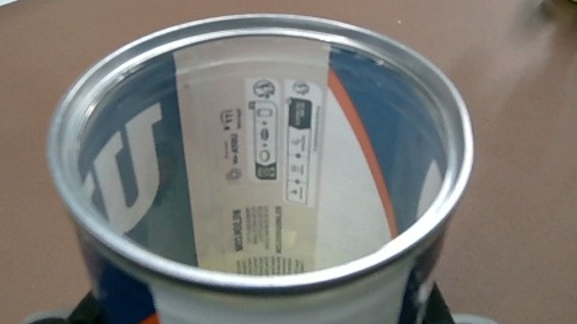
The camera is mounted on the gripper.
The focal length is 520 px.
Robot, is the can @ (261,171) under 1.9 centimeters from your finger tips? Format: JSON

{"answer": false}

